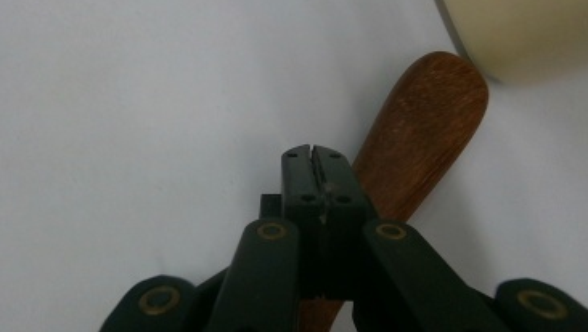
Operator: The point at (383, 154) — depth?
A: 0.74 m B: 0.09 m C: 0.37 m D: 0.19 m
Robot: B
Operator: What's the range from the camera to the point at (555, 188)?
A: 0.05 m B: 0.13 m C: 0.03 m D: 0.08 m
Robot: B
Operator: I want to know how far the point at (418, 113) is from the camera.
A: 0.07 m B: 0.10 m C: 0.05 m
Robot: B
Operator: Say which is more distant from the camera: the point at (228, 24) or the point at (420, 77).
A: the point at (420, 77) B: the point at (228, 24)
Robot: B
